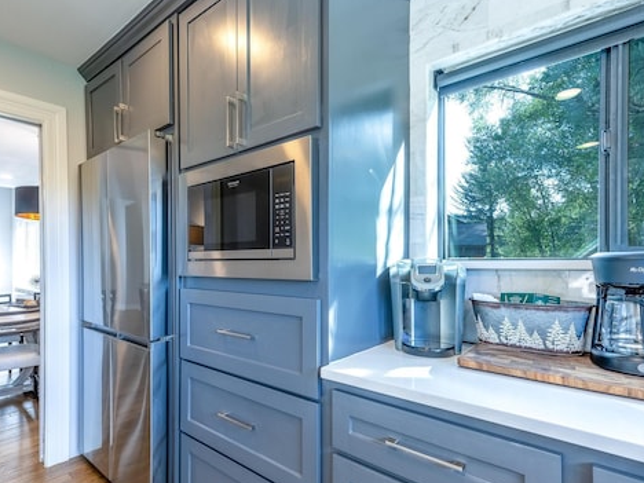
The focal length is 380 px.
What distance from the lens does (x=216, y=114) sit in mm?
1498

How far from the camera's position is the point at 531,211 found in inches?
60.9

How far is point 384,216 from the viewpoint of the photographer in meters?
1.47

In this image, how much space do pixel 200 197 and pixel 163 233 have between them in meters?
0.27

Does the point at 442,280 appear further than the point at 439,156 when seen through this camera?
No

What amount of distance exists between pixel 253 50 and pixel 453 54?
80 cm

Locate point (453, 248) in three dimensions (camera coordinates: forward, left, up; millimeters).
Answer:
(1715, -570, -36)

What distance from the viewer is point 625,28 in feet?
4.52

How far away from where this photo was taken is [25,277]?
7.15 m

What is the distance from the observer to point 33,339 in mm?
3417

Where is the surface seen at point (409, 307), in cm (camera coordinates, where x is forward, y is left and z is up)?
(135, -30, -24)

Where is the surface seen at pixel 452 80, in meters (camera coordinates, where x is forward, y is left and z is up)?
(1.70, -0.54, 0.68)

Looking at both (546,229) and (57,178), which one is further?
(57,178)

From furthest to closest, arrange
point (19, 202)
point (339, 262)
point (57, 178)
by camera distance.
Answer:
point (19, 202), point (57, 178), point (339, 262)

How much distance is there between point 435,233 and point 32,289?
23.9 ft

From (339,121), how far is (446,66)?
2.47ft

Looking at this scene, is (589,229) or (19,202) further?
(19,202)

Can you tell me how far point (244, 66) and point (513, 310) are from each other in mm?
1282

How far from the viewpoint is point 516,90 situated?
1.61m

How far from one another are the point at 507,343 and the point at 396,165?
776 millimetres

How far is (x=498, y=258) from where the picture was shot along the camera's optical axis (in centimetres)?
159

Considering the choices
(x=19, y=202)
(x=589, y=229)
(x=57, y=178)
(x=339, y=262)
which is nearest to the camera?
(x=339, y=262)

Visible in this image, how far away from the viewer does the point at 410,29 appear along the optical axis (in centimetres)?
171
